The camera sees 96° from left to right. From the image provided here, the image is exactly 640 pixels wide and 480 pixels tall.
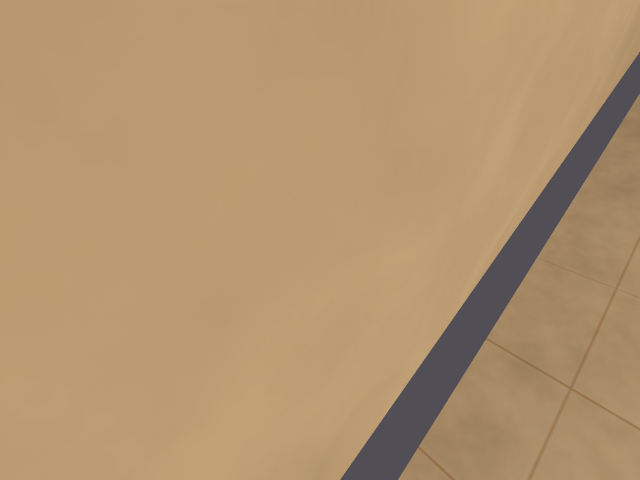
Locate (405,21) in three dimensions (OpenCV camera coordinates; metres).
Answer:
(0.061, -0.156, 0.206)

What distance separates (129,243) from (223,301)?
0.245 ft

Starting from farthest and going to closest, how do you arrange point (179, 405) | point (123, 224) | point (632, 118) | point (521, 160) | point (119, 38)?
1. point (632, 118)
2. point (521, 160)
3. point (179, 405)
4. point (123, 224)
5. point (119, 38)

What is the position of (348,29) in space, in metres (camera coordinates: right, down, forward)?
(0.017, -0.128, 0.175)

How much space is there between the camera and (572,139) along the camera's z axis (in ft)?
3.67

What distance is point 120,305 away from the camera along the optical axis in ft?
0.48

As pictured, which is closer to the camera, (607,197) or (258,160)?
(258,160)

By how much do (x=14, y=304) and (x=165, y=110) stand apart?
10.0 centimetres

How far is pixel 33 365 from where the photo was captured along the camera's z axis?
0.428 ft

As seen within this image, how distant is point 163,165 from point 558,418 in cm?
95.7

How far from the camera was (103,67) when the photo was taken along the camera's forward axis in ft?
0.35

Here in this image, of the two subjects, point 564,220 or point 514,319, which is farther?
point 564,220

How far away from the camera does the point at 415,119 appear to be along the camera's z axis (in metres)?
0.27

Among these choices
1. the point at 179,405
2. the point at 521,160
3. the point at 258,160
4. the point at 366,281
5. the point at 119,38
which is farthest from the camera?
the point at 521,160

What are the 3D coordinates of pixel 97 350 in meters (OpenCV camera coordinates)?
(-0.114, 0.057, 0.148)

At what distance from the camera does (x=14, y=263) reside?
0.11 m

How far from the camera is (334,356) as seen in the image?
367mm

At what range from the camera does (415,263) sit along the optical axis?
436mm

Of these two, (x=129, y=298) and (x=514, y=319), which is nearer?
(x=129, y=298)

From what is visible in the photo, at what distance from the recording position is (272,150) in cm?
17.2

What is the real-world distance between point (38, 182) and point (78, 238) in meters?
0.03

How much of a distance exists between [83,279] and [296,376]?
0.793ft

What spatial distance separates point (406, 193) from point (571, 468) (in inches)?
30.35
